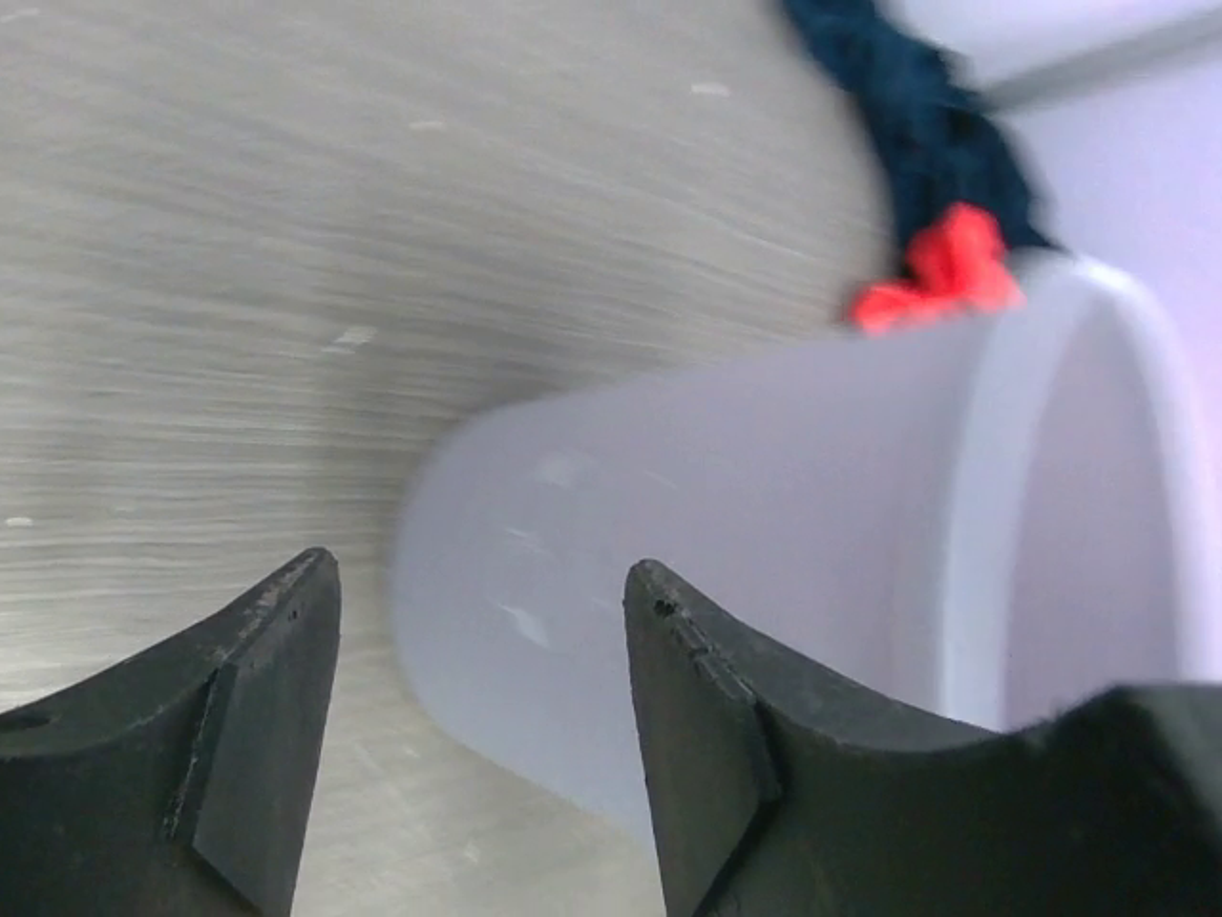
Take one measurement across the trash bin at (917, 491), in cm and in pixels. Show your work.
True span ≈ 34.9 cm
Edge pixels: (406, 674), (1197, 451)
Span in pixels = sqrt((1197 - 406)^2 + (674 - 451)^2) = 822 px
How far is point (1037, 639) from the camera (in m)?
0.364
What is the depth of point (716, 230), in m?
0.589
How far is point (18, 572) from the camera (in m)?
0.301
